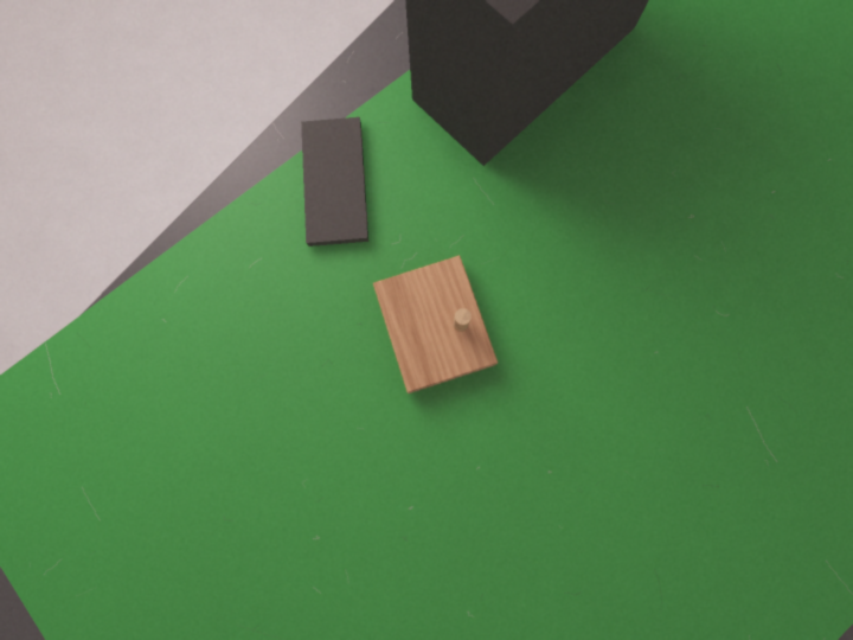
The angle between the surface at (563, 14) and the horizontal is 90 deg.
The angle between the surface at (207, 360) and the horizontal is 0 deg.
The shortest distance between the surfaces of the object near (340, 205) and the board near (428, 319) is 0.027 metres.
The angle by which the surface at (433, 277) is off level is 0 deg.
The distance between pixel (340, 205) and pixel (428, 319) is 0.084 metres.
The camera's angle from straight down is 11 deg.
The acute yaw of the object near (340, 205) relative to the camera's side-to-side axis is 85 deg.
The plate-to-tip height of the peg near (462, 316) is 0.022 metres.
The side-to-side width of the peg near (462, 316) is 0.008 metres.
